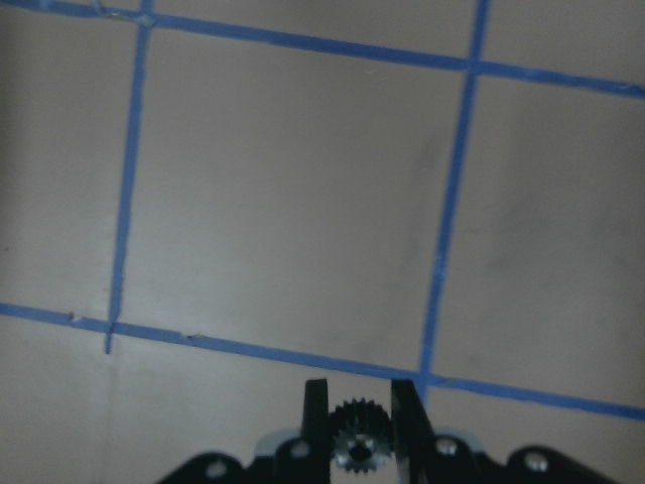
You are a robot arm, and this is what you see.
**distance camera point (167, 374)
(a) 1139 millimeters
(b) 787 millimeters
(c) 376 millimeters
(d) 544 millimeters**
(c)

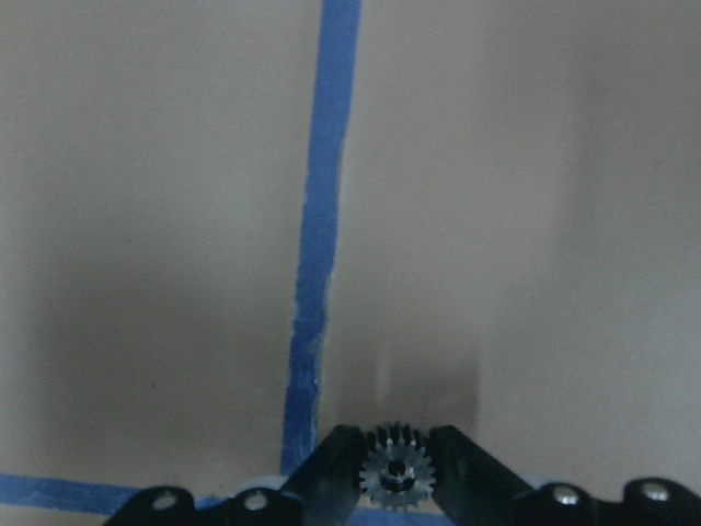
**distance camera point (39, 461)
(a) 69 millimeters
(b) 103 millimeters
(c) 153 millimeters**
(c)

